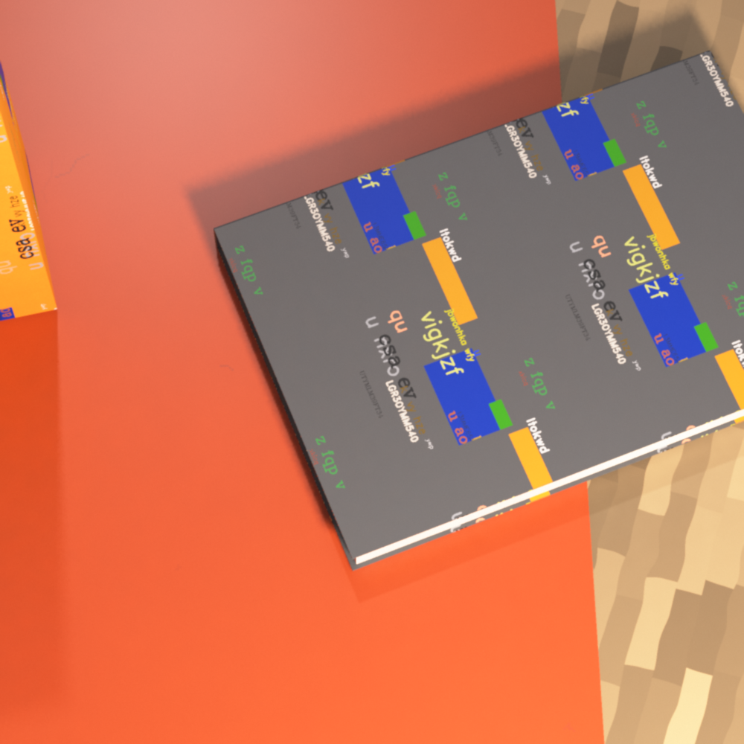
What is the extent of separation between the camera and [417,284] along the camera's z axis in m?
0.85

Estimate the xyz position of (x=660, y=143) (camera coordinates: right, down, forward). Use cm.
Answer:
(10.3, -8.2, 87.0)

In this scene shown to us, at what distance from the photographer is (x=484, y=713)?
804 mm

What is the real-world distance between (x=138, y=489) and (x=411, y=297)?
11.5cm

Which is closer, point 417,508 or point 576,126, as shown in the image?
point 417,508

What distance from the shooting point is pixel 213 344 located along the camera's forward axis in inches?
33.64

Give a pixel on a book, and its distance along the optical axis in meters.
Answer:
[507, 307], 0.845 meters

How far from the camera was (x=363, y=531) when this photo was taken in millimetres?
814

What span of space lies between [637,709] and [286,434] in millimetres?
152

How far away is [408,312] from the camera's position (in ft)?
2.77

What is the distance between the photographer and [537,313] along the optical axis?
0.84 metres

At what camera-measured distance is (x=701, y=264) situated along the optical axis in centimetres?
85.2

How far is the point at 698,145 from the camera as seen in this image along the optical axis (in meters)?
0.87

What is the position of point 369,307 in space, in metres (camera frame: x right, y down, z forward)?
(-0.001, -0.022, 0.845)

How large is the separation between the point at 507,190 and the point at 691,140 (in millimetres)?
69

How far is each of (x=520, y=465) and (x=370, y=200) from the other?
0.11m
